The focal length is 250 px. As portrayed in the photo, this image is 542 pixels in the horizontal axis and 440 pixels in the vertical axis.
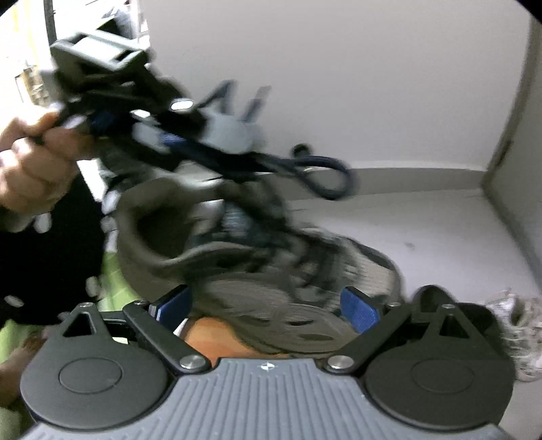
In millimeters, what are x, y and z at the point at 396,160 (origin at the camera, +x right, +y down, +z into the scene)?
(327, -173, 558)

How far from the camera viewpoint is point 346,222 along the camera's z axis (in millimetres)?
500

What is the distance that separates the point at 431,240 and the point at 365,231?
152 mm

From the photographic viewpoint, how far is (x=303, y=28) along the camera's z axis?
0.34 metres

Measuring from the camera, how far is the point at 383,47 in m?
0.36

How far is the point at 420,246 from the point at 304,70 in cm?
41.1

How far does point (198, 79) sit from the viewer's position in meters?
0.38

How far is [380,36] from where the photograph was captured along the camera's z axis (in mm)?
345

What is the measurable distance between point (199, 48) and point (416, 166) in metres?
0.55

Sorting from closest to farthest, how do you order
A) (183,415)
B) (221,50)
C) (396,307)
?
1. (183,415)
2. (396,307)
3. (221,50)

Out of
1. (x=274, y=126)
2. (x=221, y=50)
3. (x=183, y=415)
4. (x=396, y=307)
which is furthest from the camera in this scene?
(x=274, y=126)

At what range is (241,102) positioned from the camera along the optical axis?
0.43 m

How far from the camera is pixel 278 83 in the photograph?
0.41 metres

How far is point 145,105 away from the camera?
5.46 inches

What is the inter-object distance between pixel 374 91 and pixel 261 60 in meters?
0.24

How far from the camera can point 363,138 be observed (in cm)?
51.3

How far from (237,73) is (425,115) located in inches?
17.50

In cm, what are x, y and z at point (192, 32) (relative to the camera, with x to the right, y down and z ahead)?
(-12.8, -33.7, 31.9)

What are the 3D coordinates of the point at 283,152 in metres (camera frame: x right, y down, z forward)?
(0.033, -0.160, 0.514)

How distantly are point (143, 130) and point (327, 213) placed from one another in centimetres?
42.7

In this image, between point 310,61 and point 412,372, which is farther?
point 310,61

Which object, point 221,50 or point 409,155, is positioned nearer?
point 221,50

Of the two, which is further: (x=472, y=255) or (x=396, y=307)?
(x=472, y=255)
